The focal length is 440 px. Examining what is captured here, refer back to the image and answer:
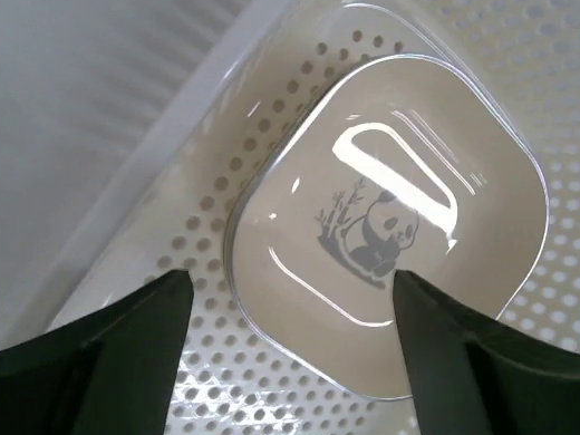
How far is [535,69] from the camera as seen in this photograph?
0.684ft

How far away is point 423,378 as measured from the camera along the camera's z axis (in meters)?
0.112

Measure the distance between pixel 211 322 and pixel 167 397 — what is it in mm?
103

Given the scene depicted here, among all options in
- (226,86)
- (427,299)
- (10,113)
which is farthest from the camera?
(10,113)

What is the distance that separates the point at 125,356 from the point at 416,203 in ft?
0.611

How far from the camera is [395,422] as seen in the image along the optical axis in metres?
0.270

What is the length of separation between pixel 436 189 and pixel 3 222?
215 millimetres

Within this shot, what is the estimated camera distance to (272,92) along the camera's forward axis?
215 millimetres

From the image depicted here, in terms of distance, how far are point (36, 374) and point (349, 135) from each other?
18.7 centimetres

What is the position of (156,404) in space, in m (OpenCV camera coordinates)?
(-0.036, 0.050, 0.116)

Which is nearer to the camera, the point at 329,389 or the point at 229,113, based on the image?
the point at 229,113

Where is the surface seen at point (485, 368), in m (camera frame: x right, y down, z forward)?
(0.034, 0.026, 0.073)

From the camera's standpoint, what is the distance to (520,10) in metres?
0.189

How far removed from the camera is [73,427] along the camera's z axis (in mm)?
76

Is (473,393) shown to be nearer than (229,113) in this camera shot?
Yes

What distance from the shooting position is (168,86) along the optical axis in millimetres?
203

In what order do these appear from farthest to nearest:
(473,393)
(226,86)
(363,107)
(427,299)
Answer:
(363,107)
(226,86)
(427,299)
(473,393)

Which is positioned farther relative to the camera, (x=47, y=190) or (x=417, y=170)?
(x=417, y=170)

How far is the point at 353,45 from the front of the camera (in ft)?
0.728

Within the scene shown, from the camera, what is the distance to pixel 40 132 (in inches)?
7.56

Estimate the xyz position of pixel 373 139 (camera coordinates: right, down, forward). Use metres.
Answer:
(0.044, -0.041, 0.230)

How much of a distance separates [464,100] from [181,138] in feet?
0.478

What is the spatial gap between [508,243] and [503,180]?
0.117 ft
